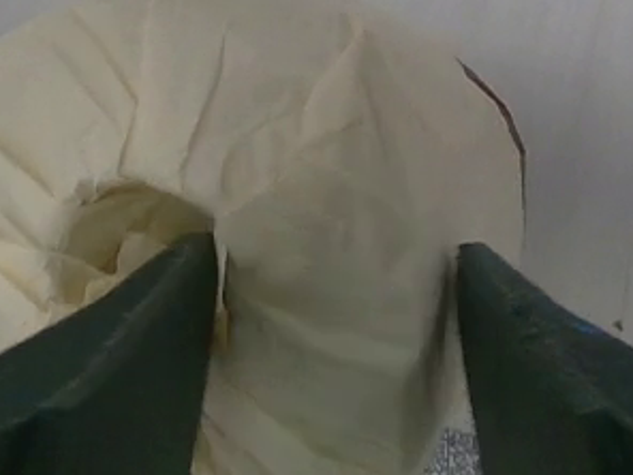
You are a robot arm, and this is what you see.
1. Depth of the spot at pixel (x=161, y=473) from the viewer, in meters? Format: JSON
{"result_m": 0.112}
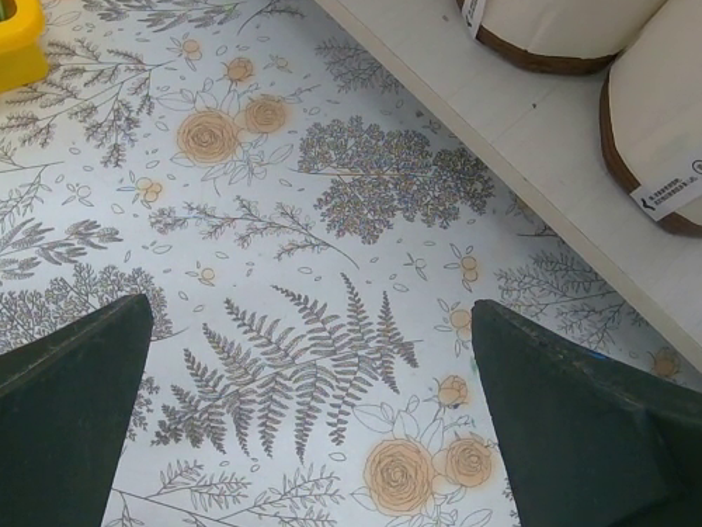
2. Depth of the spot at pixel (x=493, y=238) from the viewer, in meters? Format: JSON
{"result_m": 0.363}
